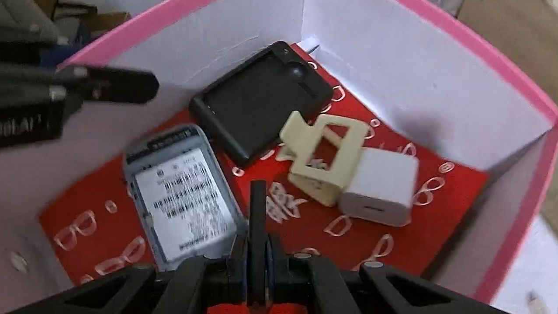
Q: Which half, bottom or top, does the pink box at (418, 3) occupy after the frame is given a three-quarter turn clockwise?
A: Top.
Q: Suppose the white charger cube at (379, 187) gets nudged to the left in the picture; would it end up more centred?
A: Yes.
Q: In the picture, is moving to the white charger cube at (379, 187) from the centre a move towards or away from the left edge?
A: Away from.
